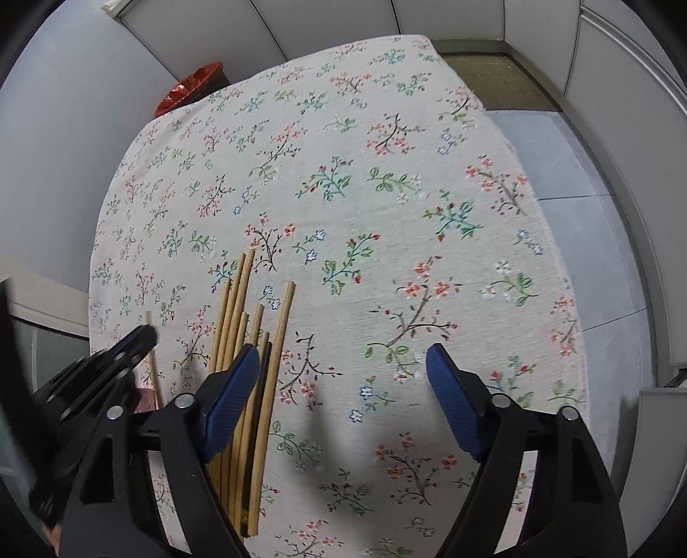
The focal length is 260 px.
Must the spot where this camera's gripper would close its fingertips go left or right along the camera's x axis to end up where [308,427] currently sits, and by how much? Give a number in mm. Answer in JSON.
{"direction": "left", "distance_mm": 25}

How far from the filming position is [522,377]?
12.9cm

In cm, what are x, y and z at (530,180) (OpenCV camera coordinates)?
(42.3, -22.8, 45.7)

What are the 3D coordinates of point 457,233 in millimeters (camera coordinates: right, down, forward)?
(79, -33, 170)

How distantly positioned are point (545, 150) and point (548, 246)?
56.9 centimetres

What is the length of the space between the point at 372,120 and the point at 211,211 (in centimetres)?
19.0

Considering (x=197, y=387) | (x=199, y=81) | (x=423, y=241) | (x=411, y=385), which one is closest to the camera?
(x=411, y=385)

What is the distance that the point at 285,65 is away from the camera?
1.004ft

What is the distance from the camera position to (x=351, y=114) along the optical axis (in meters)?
0.23

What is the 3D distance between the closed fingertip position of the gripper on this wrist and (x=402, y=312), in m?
0.06

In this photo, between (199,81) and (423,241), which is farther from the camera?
(199,81)

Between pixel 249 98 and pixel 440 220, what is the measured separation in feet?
1.08

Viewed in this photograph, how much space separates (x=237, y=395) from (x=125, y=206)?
453 millimetres

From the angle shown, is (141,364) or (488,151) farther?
(141,364)

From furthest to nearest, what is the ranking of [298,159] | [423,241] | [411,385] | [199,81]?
[199,81] > [298,159] > [423,241] > [411,385]

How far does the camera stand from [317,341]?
0.18 metres

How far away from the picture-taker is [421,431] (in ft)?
0.46

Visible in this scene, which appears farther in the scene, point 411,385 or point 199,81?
point 199,81

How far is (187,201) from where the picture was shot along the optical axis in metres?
0.27

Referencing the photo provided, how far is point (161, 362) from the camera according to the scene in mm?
225

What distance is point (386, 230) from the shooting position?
0.616ft

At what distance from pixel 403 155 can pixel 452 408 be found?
0.631 feet

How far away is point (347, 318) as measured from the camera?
0.586ft

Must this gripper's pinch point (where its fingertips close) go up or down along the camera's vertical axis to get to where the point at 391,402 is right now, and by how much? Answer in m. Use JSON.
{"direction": "down", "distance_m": 0.040}

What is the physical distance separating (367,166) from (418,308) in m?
0.12

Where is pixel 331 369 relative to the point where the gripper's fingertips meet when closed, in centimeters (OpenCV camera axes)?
(-0.9, 2.3, 4.3)

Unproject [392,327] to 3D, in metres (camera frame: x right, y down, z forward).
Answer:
(0.031, 0.030, 0.166)
